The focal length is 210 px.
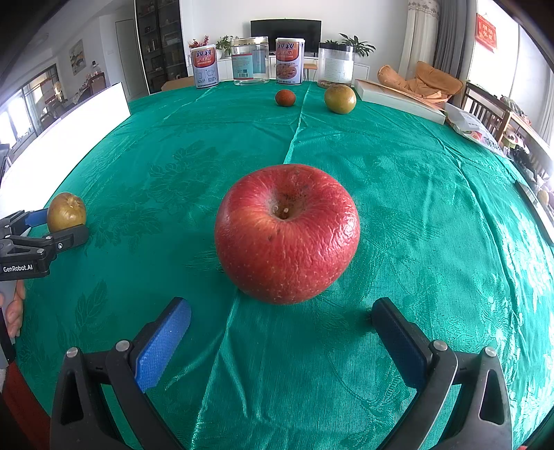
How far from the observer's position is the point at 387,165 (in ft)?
0.64

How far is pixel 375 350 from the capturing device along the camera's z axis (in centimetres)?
9.5

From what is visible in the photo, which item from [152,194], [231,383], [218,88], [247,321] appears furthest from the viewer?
[218,88]

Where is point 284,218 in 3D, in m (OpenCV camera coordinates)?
(0.002, -0.008, 0.087)

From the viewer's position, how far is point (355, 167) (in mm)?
191

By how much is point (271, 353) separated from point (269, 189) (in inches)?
3.10

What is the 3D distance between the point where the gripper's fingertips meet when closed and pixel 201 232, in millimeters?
71

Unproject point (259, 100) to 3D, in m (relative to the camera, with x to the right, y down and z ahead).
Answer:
(-0.037, -0.243, 0.318)

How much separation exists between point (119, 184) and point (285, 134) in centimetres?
20.1

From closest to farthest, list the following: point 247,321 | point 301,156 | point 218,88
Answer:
point 247,321, point 301,156, point 218,88

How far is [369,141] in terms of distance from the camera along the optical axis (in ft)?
0.75

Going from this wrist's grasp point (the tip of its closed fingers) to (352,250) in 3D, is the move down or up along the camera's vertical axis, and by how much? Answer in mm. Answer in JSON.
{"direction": "up", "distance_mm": 32}

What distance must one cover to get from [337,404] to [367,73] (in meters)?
2.90

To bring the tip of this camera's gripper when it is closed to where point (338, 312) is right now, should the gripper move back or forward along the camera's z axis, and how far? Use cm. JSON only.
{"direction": "back", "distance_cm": 1.9}

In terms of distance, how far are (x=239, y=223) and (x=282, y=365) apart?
0.236ft

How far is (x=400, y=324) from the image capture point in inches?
3.06

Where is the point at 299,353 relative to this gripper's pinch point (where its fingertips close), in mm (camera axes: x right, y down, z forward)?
(9, 22, -33)

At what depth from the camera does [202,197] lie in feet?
0.54

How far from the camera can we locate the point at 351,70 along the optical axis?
0.35 meters

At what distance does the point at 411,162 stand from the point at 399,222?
11.1 cm

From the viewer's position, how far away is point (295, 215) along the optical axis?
0.276 feet

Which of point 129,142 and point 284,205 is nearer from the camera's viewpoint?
point 284,205

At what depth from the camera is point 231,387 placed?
0.09m

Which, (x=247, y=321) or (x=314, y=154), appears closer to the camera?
(x=247, y=321)

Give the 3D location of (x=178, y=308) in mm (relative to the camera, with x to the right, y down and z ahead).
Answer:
(-51, 35, 94)

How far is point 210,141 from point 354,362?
0.833 feet

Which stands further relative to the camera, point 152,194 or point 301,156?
point 301,156
